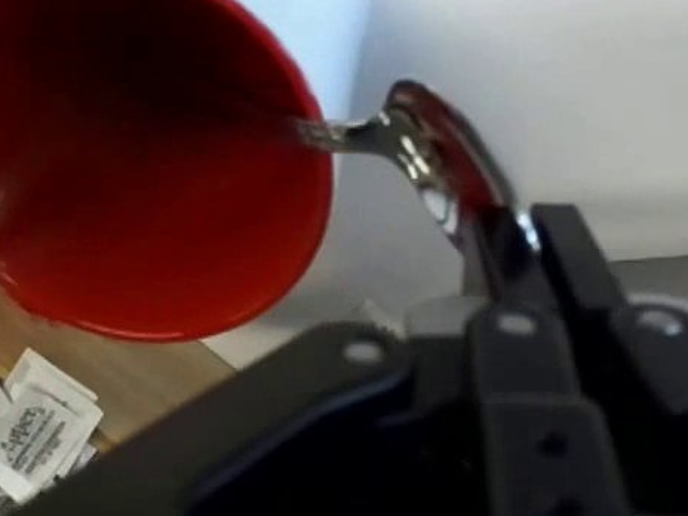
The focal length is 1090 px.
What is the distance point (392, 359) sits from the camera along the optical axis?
0.404 ft

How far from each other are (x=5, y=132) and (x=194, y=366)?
14.7 centimetres

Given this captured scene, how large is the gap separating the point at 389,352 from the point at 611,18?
20.6 centimetres

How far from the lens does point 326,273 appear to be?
1.194 feet

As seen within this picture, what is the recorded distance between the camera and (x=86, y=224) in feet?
0.87

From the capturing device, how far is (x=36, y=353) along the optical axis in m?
0.33

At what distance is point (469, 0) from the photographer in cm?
30.5

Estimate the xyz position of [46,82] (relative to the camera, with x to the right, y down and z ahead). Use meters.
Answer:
(-0.073, -0.043, 0.263)

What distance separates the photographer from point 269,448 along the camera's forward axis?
4.13 inches

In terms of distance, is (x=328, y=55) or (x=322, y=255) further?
(x=322, y=255)

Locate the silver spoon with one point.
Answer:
(447, 162)

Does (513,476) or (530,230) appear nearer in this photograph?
(513,476)

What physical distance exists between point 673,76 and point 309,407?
0.751 ft

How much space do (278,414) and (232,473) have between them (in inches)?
0.42

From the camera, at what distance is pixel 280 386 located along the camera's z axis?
11.5 centimetres

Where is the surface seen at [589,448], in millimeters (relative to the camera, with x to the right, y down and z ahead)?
(22, 17, 99)

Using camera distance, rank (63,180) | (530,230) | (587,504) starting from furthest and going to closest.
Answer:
(63,180) > (530,230) > (587,504)

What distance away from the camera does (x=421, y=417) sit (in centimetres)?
12.3
